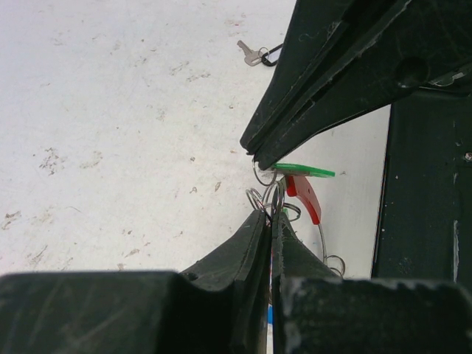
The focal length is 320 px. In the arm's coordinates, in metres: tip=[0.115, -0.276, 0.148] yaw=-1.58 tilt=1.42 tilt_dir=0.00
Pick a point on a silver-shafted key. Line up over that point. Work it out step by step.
Silver-shafted key: at (251, 55)
Where the gripper would land: (283, 284)
Gap right in the picture ~ -0.044 m
Gap up in the picture ~ 0.282 m
Picture right, in the arm's axes = (cos(yaw), sin(yaw)) = (cos(-1.58), sin(-1.58)) = (-0.009, -1.000)
Picture up, in the arm's axes = (-sin(yaw), cos(yaw)) = (1.000, -0.009)
Move = gap right * picture right + gap up * picture up = -0.044 * (-0.009, -1.000) + 0.282 * (1.000, -0.009) = (0.282, 0.041) m
Target = tip + move = (0.115, -0.276) + (0.282, 0.041) = (0.397, -0.235) m
Distance to move = sqrt(0.282**2 + 0.041**2) = 0.285 m
Lined up already (within 0.02 m)? 0.285 >= 0.02, so no
